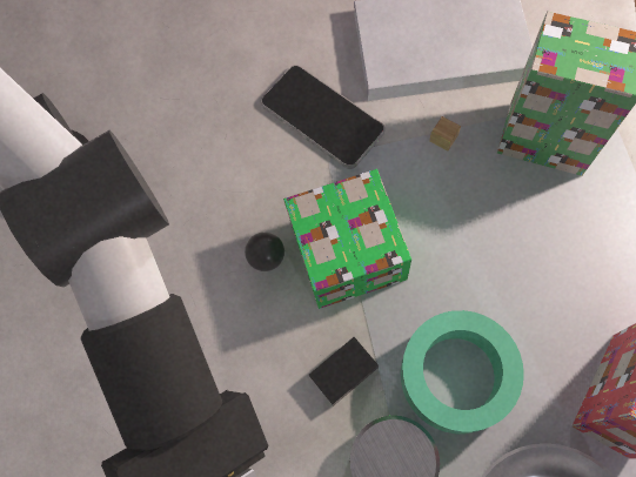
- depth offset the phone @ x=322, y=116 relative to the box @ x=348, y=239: 0.123 m
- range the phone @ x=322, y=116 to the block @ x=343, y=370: 0.295 m
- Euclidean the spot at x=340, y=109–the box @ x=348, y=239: 0.196 m
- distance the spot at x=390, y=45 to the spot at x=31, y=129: 0.497 m
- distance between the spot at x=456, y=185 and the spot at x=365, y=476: 0.328 m
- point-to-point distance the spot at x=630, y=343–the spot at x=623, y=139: 0.263 m
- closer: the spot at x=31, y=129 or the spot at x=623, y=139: the spot at x=31, y=129
